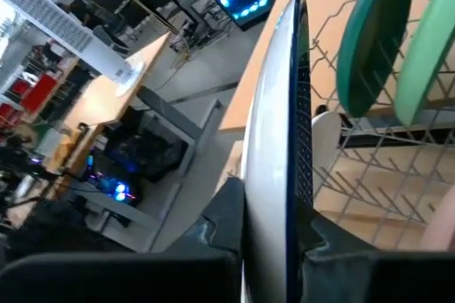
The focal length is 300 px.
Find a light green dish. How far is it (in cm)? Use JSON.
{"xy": [447, 9], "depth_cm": 31.7}
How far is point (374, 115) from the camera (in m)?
0.611
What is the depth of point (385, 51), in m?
0.568
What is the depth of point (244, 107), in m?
0.973
